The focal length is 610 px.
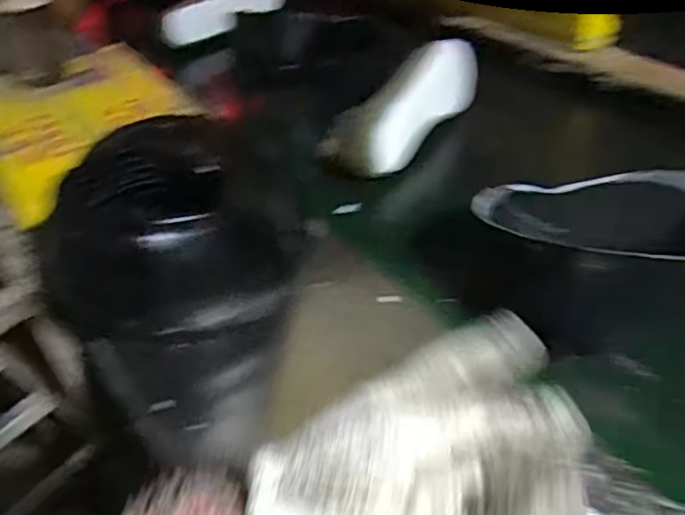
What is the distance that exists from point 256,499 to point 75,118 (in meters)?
0.631

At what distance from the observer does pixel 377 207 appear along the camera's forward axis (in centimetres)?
64.6

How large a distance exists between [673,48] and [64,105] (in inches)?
29.78

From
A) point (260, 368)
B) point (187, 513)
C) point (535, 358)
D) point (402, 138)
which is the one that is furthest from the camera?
point (402, 138)

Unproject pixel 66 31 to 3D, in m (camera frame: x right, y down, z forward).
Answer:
(-0.385, -0.315, 0.857)

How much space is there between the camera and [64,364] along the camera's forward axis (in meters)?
0.525

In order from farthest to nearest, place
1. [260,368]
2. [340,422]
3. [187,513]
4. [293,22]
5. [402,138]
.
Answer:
[293,22], [402,138], [260,368], [340,422], [187,513]

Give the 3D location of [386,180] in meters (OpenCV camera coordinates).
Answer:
(0.048, -0.084, 0.669)

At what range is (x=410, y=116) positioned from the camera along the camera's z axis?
0.671m

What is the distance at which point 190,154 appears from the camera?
17.71 inches

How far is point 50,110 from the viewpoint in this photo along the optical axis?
74.5cm

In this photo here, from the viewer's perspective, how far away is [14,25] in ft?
2.675

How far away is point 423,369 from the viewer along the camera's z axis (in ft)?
1.013

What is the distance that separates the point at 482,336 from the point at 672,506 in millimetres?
150

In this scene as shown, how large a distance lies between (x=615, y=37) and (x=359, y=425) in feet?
2.392

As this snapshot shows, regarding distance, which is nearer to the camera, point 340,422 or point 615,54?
point 340,422

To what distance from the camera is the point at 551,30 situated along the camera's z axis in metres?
0.832

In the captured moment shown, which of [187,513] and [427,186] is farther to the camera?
[427,186]

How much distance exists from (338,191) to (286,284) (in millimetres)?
190

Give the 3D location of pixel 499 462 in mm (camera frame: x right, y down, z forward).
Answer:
(73, 95, 286)

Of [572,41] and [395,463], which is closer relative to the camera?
[395,463]

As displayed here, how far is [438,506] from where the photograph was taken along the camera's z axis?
27.8cm
